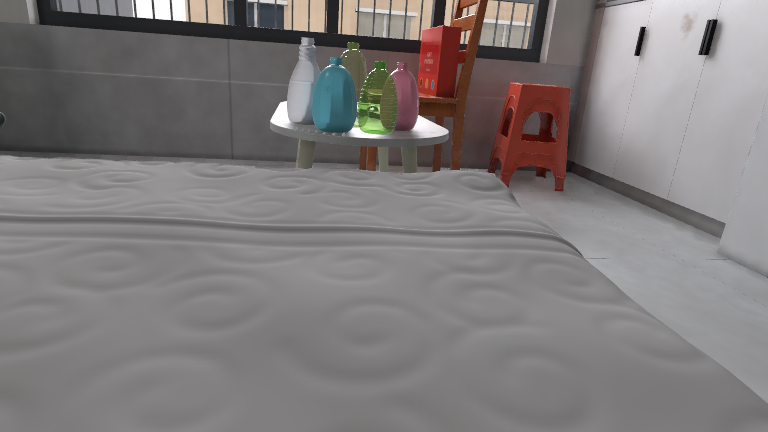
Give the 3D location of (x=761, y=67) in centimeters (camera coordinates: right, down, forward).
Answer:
(125.8, -49.5, 152.6)

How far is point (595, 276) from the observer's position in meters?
0.387

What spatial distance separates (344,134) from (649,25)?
1.849m

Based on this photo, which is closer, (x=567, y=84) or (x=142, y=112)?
(x=142, y=112)

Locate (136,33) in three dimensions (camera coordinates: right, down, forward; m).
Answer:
(-1.183, -0.872, 2.189)

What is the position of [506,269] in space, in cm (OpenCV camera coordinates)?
(10.3, 4.5, 38.3)

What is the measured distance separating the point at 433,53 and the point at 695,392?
1.975 meters

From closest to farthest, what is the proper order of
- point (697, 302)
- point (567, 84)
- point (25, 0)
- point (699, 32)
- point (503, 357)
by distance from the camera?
point (503, 357)
point (697, 302)
point (699, 32)
point (25, 0)
point (567, 84)

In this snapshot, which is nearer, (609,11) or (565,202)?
(565,202)

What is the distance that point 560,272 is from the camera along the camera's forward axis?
385 mm

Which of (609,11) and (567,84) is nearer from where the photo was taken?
(609,11)

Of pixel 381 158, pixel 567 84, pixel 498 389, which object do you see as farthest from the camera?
pixel 567 84

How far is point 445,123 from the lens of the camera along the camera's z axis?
253.3 centimetres

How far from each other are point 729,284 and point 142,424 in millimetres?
1576

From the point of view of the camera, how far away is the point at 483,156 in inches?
103.33

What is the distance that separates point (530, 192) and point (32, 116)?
245.2cm

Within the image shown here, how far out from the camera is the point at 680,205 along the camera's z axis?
1.908m

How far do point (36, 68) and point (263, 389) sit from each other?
2.638 meters

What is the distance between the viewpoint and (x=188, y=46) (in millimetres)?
2237

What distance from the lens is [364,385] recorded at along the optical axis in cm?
23.4

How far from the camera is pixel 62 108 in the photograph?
2248mm

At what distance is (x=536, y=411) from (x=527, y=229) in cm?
27.9

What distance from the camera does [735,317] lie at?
1.133 m
